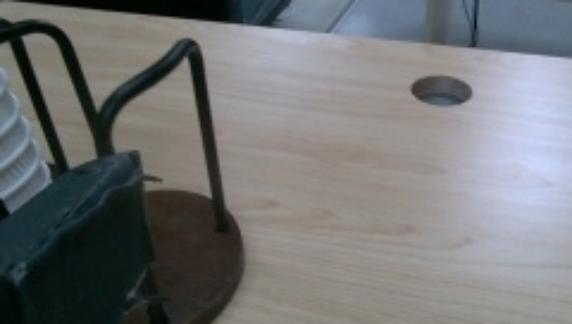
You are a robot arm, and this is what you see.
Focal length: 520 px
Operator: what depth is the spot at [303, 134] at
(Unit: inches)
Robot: 14.9
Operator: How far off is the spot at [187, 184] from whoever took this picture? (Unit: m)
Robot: 0.343
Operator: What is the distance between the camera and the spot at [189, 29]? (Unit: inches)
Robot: 21.4
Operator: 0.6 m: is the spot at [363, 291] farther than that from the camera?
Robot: Nope.
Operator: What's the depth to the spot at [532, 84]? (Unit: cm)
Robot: 41.2
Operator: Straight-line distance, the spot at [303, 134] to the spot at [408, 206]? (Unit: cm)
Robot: 10.3
